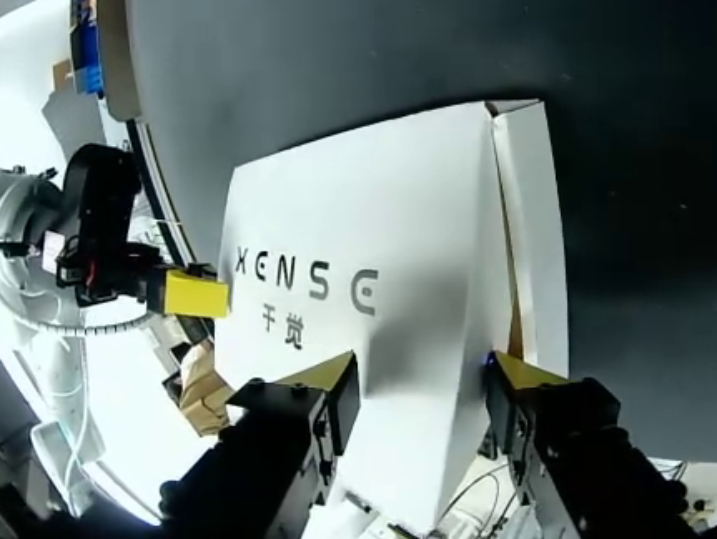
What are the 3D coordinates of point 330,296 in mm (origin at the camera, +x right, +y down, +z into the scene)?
(-12, 12, 148)

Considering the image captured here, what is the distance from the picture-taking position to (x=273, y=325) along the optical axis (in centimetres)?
18.6

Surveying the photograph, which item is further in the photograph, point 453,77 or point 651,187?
point 453,77

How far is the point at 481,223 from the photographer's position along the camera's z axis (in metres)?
0.101

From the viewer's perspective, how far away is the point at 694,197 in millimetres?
76

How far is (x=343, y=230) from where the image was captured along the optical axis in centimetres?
14.3

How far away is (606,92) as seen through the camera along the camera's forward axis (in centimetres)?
8.5

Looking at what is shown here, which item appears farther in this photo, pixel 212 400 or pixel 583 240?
pixel 212 400

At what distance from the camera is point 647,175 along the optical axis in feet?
0.286

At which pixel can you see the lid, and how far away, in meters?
(375, 252), 0.129 meters

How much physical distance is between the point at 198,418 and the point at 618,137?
8.221 feet

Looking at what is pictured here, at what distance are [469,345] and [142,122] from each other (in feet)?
4.664

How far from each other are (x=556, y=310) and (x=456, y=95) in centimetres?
10.0

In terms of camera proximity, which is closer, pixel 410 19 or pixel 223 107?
pixel 410 19

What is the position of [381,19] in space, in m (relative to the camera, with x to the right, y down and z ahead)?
(0.006, -0.117, 0.135)

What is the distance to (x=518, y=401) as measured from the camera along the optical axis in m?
0.081

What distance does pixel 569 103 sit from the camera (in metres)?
0.097

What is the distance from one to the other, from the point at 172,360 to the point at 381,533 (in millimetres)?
2854
